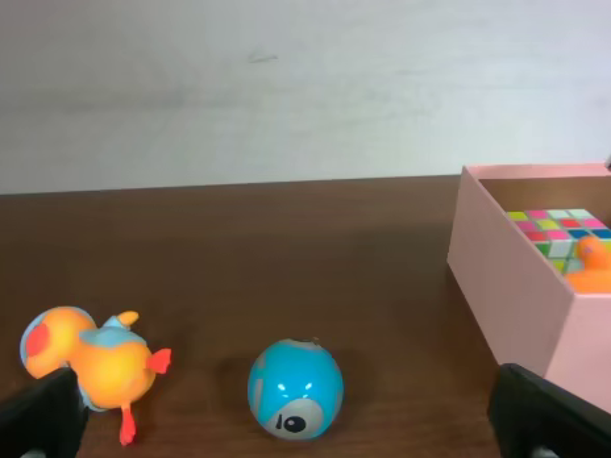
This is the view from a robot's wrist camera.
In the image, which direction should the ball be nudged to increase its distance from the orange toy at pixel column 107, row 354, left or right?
Right.

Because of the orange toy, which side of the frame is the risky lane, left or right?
Left.

